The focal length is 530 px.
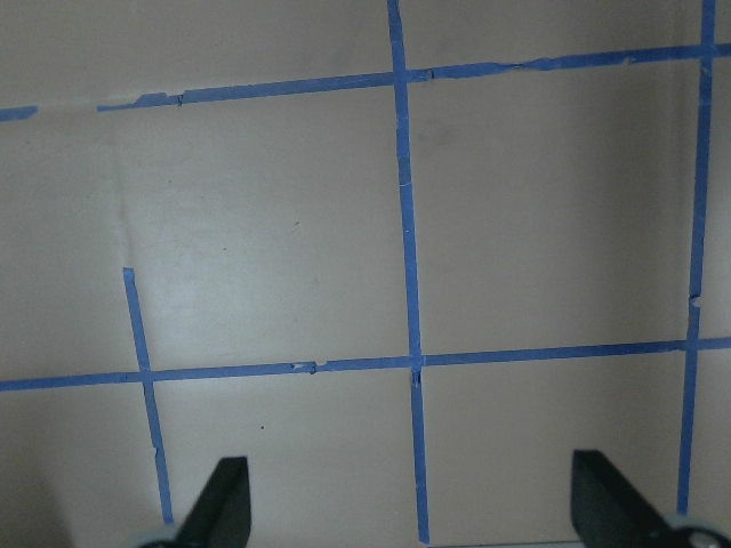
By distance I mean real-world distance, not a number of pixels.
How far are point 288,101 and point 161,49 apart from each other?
0.358 feet

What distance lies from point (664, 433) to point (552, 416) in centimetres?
10.3

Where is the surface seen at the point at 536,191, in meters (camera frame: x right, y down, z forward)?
(0.135, -0.066, 0.435)

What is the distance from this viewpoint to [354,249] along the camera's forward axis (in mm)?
451

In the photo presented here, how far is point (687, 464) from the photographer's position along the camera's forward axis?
1.576ft

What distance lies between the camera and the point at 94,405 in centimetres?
49.1

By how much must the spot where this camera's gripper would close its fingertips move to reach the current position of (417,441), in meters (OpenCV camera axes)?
(0.031, 0.097, 0.326)

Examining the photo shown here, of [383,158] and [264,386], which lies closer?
[383,158]

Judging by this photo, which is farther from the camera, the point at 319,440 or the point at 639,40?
the point at 319,440

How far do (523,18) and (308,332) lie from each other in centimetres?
31.0

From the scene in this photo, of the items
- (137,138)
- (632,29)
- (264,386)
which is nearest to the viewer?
(632,29)

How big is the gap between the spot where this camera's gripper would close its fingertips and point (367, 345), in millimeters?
309

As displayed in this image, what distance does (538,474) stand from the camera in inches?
19.23

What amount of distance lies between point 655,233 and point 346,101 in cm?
27.7

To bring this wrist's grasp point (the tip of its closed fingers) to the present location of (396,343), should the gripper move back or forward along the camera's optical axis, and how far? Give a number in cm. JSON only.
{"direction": "forward", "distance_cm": 30.7}

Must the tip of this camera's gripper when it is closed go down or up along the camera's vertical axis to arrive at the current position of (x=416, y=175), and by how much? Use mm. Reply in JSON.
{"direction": "up", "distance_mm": 139}

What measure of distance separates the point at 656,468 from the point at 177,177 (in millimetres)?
499

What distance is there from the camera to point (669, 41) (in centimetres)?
40.7

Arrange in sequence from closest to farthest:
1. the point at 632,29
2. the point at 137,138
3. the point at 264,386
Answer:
the point at 632,29 → the point at 137,138 → the point at 264,386

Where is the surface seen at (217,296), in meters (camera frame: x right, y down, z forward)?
(-0.136, 0.022, 0.464)

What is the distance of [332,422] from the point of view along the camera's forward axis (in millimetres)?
486

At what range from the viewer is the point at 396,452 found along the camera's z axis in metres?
0.489

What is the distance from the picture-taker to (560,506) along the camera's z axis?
0.495m

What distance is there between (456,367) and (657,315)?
17.7 cm

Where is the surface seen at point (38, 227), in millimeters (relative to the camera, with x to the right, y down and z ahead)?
(-290, -37, 457)

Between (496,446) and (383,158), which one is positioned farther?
(496,446)

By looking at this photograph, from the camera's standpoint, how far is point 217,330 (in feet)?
1.545
